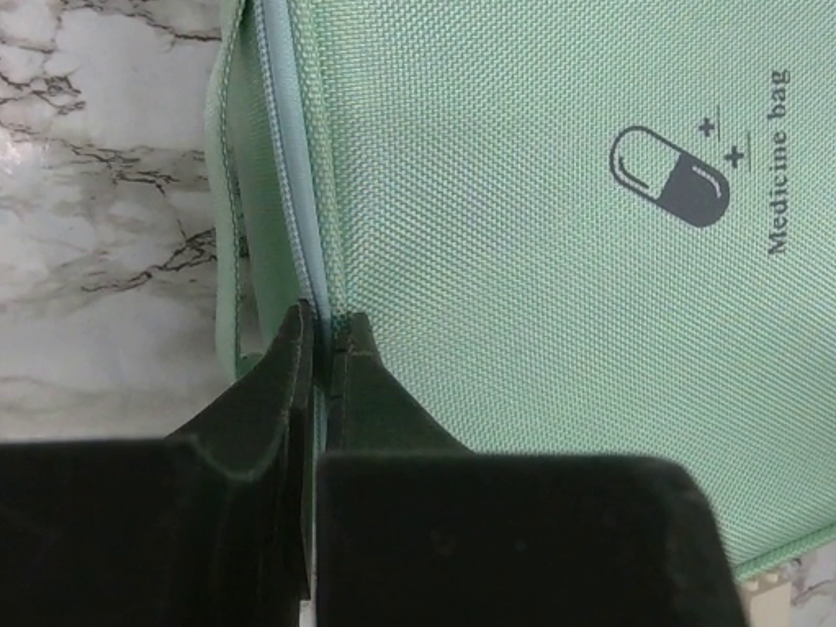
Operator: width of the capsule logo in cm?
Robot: 1.8 cm
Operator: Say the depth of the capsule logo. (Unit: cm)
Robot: 17.2 cm
